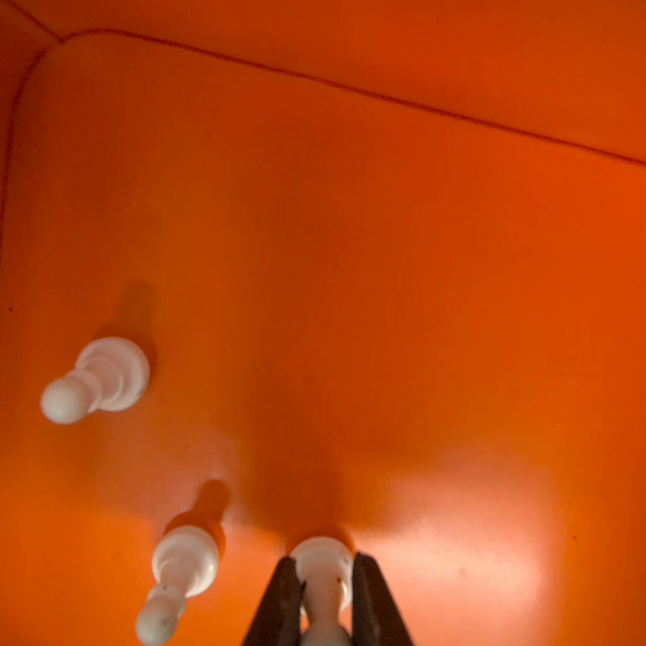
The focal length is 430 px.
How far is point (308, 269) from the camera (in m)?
0.10
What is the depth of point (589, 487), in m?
0.10
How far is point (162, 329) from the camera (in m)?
0.10
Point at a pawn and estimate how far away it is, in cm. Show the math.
Location: (106, 383)
Edge pixels: (62, 424), (138, 347)
Apparent size = √((138 − 62)² + (424 − 347)²) = 108 px
Physical size ≈ 2.2 cm
Depth = focal length × physical size ÷ apparent size = 430 × 2.2 ÷ 108 = 8.8 cm
